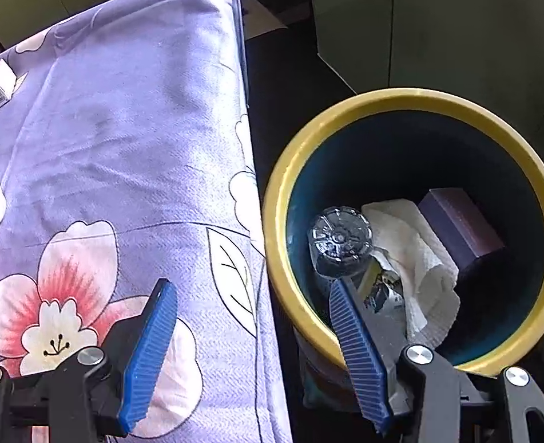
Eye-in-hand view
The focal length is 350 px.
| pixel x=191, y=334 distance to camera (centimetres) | 16.6 |
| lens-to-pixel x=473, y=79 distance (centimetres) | 52.8 |
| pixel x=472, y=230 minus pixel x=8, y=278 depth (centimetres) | 7.5 |
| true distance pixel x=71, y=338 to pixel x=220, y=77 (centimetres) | 20.9 |
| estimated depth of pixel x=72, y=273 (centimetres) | 19.1 |
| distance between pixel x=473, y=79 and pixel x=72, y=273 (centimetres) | 66.0 |
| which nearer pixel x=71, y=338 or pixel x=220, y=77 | pixel x=71, y=338 |
